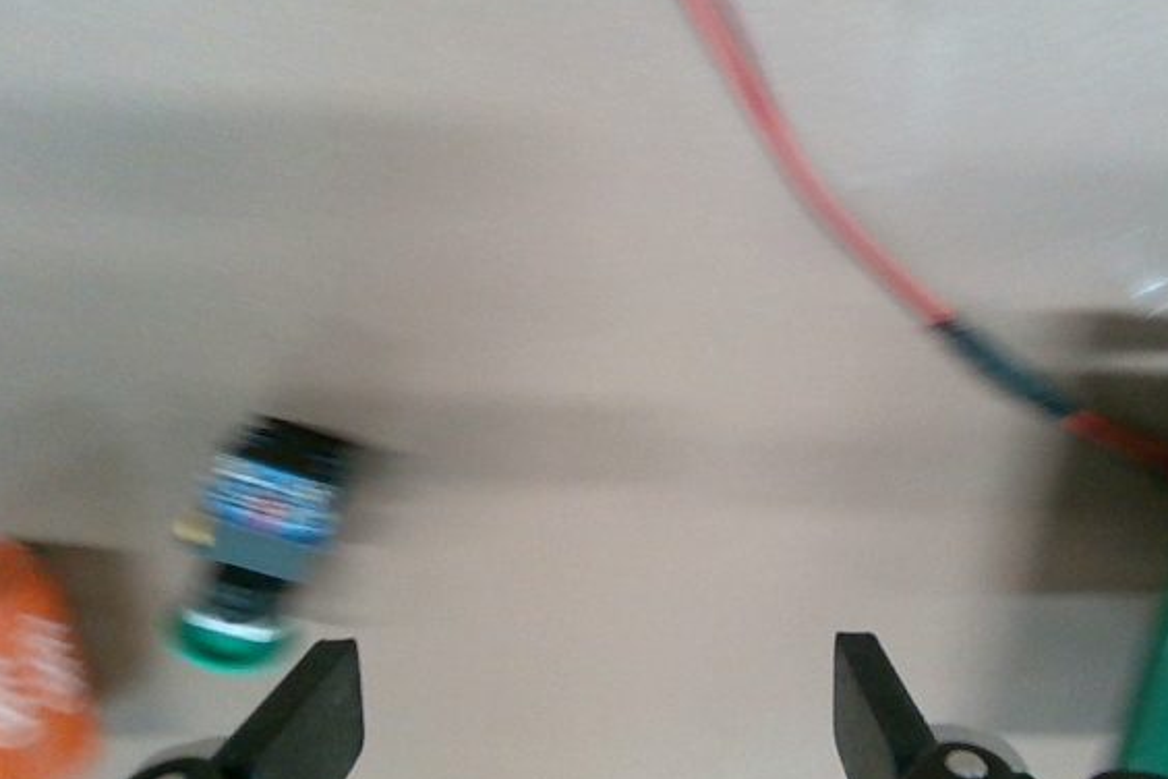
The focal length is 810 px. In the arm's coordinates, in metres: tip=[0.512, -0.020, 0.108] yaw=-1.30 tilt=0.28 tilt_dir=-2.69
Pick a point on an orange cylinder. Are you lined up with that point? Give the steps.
Orange cylinder: pixel (40, 730)
Spot straight below the gripper: (603, 409)
Offset right in the image ≈ -0.191 m
Offset up in the image ≈ -0.093 m
Image right, in the arm's axes = (cos(yaw), sin(yaw)) = (cos(-1.30), sin(-1.30)) = (0.267, -0.964)
Image up, in the arm's axes = (-sin(yaw), cos(yaw)) = (0.964, 0.267)
Move = offset right * image right + offset up * image up = -0.191 * (0.267, -0.964) + (-0.093) * (0.964, 0.267) = (-0.141, 0.159) m
New position = tip + move = (0.512, -0.020) + (-0.141, 0.159) = (0.371, 0.139) m
Distance to move = sqrt((-0.141)^2 + 0.159^2) = 0.213 m
Lined up (within 0.02 m)? 0.213 >= 0.02, so no
